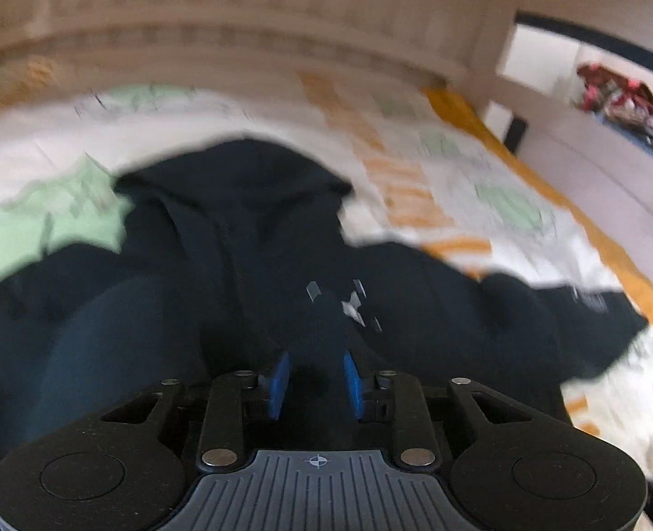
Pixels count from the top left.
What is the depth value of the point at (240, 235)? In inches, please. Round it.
~10 inches

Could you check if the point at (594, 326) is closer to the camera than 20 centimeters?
no

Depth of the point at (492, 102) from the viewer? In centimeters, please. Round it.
~92 centimeters

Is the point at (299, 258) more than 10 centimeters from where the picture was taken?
yes

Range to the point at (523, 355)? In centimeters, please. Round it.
~21 centimeters

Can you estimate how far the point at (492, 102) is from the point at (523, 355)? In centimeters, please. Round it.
~102 centimeters

